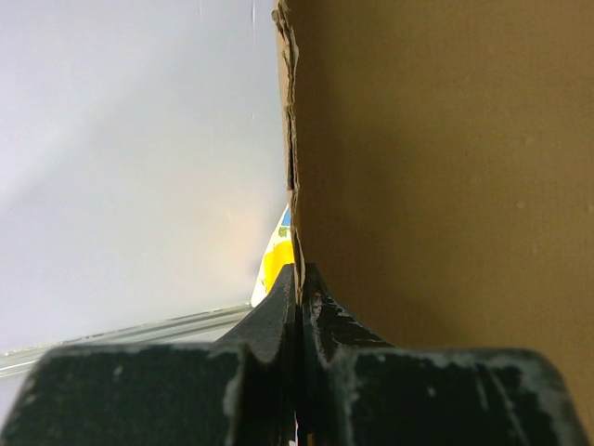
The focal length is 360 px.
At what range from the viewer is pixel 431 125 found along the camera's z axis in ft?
0.605

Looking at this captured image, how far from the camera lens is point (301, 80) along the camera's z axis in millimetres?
165

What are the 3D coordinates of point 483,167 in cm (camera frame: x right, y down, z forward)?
(9.8, -3.0, 19.5)

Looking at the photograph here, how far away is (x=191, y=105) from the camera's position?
1.737 ft

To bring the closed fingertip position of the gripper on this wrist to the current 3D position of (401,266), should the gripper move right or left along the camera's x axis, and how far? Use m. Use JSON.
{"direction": "right", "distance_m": 0.054}

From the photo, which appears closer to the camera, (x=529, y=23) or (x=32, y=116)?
(x=529, y=23)

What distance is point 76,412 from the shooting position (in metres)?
0.030

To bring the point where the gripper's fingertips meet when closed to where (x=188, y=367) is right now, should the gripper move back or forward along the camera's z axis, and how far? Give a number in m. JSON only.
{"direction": "back", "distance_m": 0.117}

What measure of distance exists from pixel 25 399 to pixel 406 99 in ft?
0.602

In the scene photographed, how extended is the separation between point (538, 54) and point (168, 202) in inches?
21.48

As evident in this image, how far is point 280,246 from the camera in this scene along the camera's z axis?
60.1 cm

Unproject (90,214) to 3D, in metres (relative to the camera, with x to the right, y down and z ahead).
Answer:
(-0.337, -0.013, 0.571)

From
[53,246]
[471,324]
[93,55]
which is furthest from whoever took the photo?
[53,246]

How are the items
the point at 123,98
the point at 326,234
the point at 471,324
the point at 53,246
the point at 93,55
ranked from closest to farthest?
the point at 326,234
the point at 471,324
the point at 93,55
the point at 123,98
the point at 53,246

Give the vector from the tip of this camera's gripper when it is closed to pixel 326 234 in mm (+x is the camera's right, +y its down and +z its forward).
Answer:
(14, -13, 24)

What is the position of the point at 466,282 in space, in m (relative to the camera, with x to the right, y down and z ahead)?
(0.091, 0.034, 0.201)

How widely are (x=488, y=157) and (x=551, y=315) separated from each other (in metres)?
0.109

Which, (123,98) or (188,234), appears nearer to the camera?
(123,98)

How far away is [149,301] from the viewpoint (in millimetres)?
720

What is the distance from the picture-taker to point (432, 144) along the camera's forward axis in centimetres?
18.6

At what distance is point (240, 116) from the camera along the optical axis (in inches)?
22.13

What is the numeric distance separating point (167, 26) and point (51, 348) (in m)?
0.638

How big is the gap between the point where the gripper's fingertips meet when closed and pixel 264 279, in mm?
562

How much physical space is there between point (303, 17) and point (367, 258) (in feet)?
0.384

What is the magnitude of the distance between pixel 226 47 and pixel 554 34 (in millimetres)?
415

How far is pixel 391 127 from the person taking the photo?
0.590 feet
